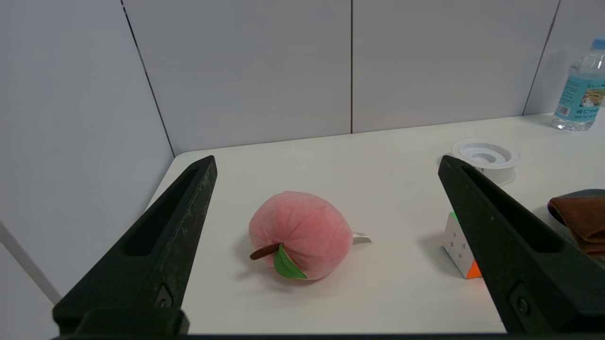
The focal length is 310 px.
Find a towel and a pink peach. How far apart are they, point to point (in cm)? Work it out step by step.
Towel: at (579, 218), depth ≈ 34.8 cm
Pink peach: at (300, 234), depth ≈ 32.4 cm
Gap across the image ≈ 32.2 cm
Depth gap = 34.8 − 32.4 = 2.4 cm
Total distance = √(gap across the image² + depth gap²) = √(32.2² + 2.4²) = 32.3 cm
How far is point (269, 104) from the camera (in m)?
0.644
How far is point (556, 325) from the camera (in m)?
0.066
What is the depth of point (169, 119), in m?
0.646
